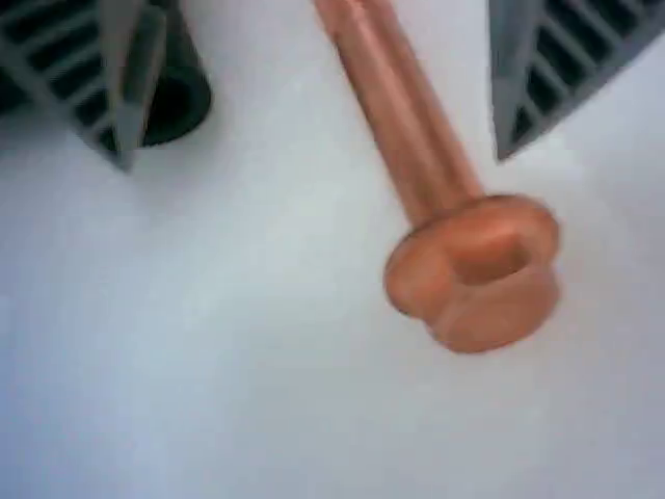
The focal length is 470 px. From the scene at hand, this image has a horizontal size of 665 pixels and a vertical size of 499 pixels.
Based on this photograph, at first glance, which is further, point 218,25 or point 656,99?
point 656,99

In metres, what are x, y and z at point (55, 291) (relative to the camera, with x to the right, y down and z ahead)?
(-0.066, 0.012, 0.117)

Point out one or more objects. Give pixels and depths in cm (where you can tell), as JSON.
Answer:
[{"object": "black sleeve", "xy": [179, 98], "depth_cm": 11.0}, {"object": "copper bolt", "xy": [421, 156]}, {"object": "white sheet", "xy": [259, 364], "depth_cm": 14.2}]

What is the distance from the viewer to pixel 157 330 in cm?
12.9

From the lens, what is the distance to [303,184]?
0.426 feet

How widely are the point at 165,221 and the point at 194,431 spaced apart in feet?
0.215

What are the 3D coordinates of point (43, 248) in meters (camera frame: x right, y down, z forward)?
(-0.066, 0.001, 0.113)

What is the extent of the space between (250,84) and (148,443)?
0.344ft

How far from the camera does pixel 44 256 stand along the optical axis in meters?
0.114

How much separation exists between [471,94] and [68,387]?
0.138 meters

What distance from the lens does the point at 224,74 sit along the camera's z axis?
0.115 meters

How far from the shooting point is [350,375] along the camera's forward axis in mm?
155

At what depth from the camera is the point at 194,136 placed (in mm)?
117

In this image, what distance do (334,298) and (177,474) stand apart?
7.2 cm

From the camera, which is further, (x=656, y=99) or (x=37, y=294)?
(x=656, y=99)

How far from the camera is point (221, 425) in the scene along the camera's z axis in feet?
0.474

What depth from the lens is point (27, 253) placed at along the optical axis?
11.3 centimetres
